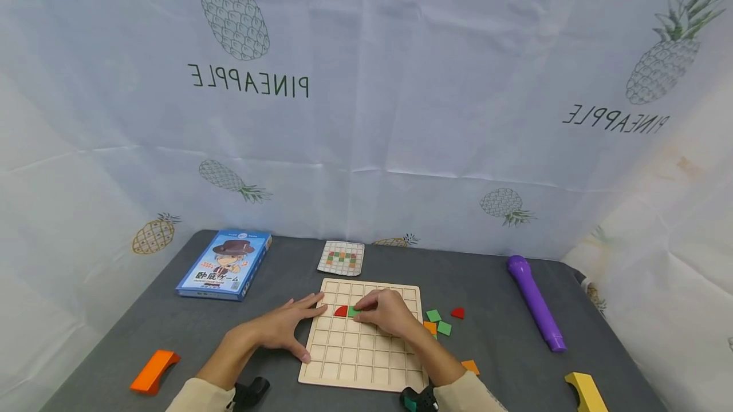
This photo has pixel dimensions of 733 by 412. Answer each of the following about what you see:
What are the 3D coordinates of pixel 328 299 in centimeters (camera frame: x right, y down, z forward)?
(-8.5, 22.7, 57.3)

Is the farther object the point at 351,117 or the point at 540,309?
the point at 540,309

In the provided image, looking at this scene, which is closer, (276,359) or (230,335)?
(230,335)

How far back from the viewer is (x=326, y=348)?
19.31 inches

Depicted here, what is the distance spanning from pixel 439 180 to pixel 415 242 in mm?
228

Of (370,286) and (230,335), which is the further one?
(370,286)

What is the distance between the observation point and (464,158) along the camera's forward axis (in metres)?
0.52

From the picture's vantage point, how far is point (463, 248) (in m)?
0.71

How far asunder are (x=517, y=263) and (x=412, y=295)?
279mm

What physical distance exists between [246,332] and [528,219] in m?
0.64

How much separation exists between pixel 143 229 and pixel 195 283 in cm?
23.5

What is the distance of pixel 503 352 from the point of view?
0.51m

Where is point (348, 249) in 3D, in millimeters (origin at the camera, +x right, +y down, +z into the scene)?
(-47, 126, 688)

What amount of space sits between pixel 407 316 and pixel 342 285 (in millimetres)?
187

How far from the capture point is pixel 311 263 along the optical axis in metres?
0.65

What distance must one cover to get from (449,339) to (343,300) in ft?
0.76

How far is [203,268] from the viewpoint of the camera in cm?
58.3

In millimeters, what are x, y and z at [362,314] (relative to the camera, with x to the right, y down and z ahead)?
(-8, 241, 522)

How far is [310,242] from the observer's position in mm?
711

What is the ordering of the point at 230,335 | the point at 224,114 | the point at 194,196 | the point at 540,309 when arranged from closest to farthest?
the point at 230,335 < the point at 224,114 < the point at 540,309 < the point at 194,196

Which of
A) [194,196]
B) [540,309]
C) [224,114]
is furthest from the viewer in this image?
[194,196]

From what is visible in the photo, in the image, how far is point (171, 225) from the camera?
2.245 ft

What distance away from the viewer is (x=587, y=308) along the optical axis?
1.930 feet
